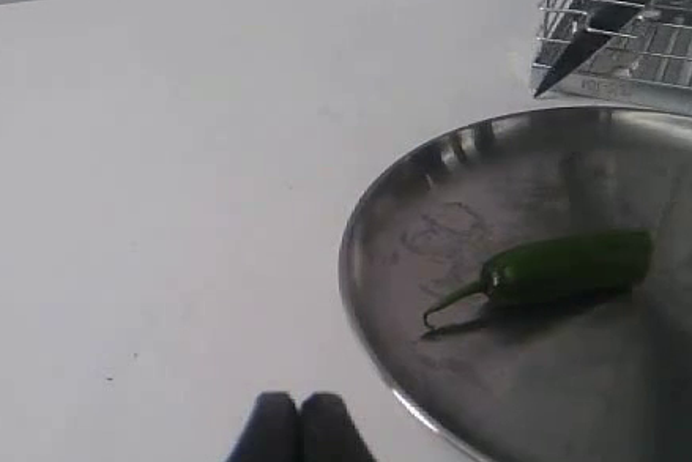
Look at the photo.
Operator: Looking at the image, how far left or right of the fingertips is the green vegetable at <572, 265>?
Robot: Roughly 11.8 centimetres to the right.
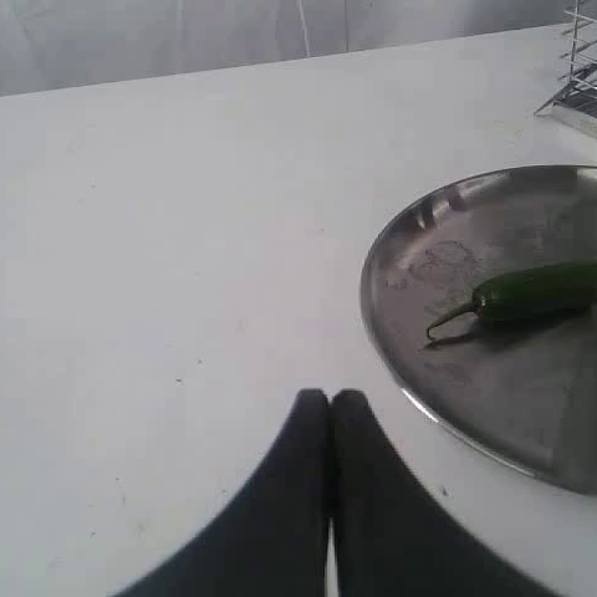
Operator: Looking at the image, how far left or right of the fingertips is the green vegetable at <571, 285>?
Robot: Roughly 13.2 centimetres to the right.
